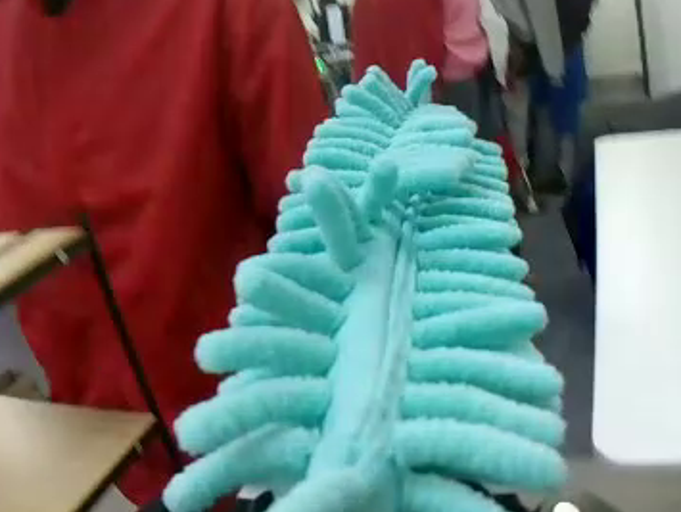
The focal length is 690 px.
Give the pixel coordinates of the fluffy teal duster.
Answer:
[369,367]

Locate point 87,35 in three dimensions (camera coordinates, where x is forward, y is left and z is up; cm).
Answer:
(68.7, 27.5, 23.6)

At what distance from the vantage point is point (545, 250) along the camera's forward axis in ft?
9.566

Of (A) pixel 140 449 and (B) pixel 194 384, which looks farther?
(B) pixel 194 384

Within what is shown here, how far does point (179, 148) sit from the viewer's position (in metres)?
0.677

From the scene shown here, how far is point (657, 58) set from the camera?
128.50 inches

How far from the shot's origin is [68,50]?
697 mm

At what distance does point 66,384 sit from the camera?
860 millimetres

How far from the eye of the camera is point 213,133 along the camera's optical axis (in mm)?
689

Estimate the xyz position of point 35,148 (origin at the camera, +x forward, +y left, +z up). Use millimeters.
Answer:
(737, 351, 121)

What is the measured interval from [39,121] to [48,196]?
86 millimetres

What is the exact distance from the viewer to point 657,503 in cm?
150.9

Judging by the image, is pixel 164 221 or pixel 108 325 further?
pixel 108 325

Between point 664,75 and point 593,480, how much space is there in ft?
8.118

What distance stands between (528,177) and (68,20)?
9.804 ft

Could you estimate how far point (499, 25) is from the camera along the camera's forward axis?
229.5cm

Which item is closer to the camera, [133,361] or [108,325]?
[133,361]

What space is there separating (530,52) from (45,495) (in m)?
3.007
